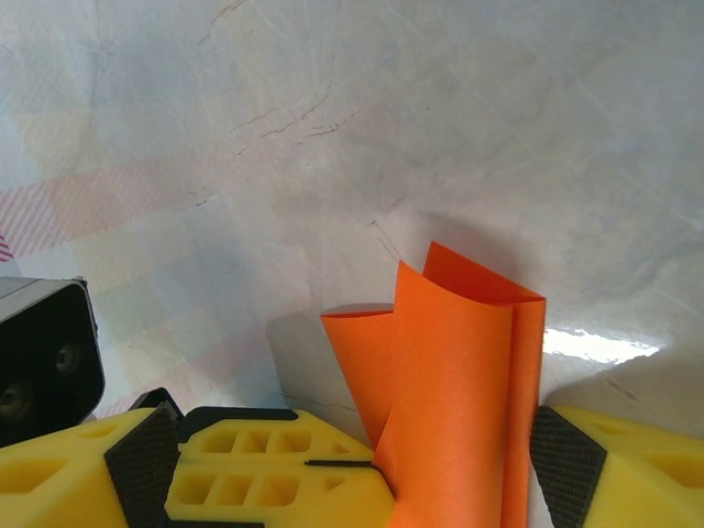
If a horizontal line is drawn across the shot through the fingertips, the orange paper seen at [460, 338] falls above it.
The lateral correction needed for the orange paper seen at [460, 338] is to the right.
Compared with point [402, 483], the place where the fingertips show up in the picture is higher.
